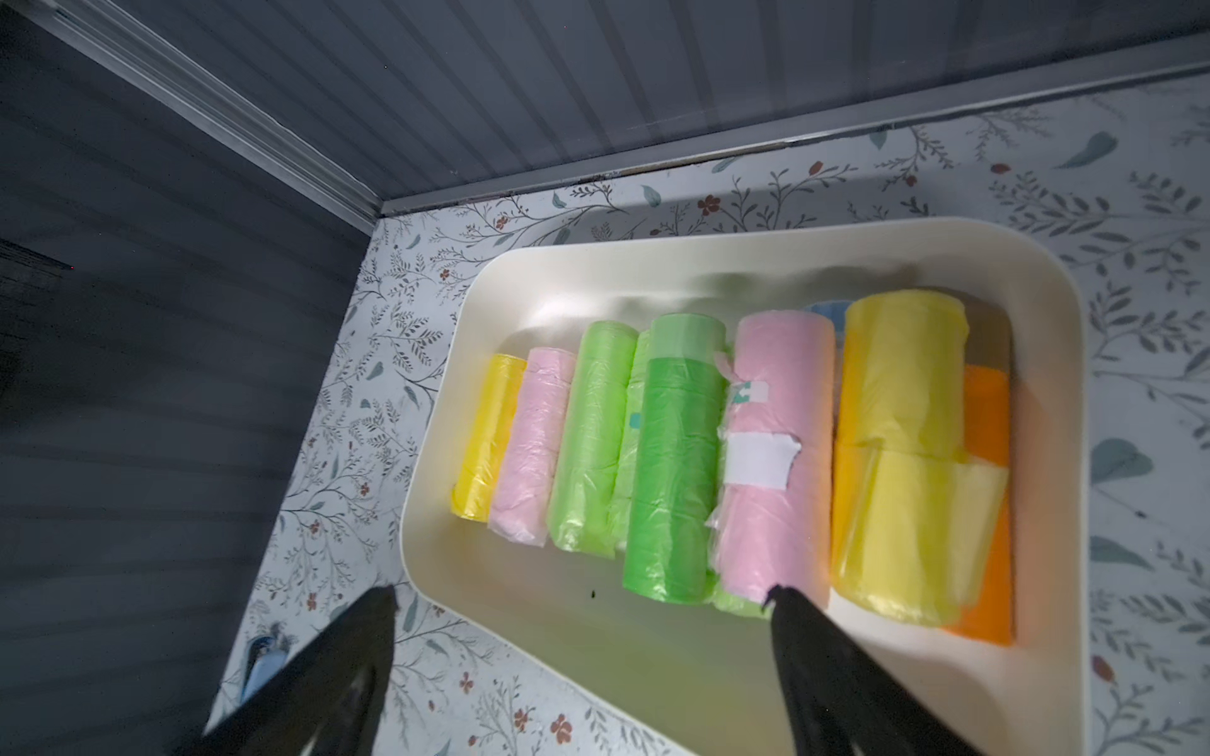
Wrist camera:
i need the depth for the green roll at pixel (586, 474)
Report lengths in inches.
11.3 inches
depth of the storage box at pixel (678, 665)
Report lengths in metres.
0.257 metres
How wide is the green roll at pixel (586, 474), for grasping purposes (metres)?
0.043 metres
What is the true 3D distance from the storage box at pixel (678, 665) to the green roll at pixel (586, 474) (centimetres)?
12.0 centimetres
